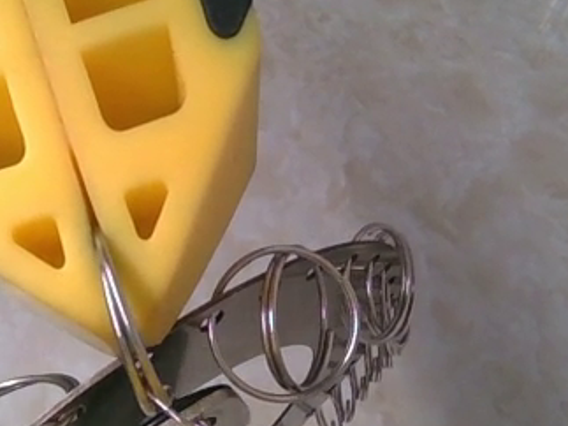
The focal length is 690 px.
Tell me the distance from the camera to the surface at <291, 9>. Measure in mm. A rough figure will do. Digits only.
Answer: 642
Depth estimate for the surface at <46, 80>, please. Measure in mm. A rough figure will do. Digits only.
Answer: 75
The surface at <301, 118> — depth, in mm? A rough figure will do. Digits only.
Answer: 565
